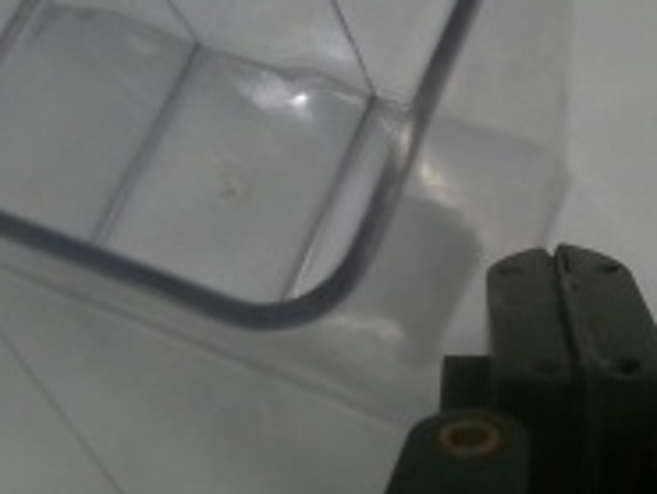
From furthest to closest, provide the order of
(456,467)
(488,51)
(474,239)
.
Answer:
(488,51)
(474,239)
(456,467)

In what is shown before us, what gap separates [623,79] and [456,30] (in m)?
0.04

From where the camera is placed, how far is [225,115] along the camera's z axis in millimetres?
169

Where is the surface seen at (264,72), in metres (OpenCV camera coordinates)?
(-0.013, -0.037, 0.170)

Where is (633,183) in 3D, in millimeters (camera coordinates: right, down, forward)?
(57, -12, 139)

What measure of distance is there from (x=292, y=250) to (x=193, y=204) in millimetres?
24

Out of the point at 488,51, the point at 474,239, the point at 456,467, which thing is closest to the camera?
the point at 456,467

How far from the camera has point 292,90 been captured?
0.546ft

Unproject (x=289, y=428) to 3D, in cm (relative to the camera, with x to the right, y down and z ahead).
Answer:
(-0.6, 3.3, 14.3)

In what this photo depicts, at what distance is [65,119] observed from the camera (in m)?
0.18

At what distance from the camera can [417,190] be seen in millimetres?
151

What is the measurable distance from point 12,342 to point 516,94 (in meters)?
0.11

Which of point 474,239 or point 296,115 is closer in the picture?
point 474,239

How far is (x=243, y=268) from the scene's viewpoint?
0.16m

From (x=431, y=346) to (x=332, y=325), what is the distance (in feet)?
0.08

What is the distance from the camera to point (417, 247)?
0.14m

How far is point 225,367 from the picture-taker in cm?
15.0

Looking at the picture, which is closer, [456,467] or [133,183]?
[456,467]

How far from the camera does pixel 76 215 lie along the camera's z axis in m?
0.17

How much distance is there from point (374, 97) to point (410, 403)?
0.210 ft

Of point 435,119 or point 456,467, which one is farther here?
point 435,119

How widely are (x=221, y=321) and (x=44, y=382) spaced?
36 millimetres

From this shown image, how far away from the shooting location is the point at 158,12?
0.601ft
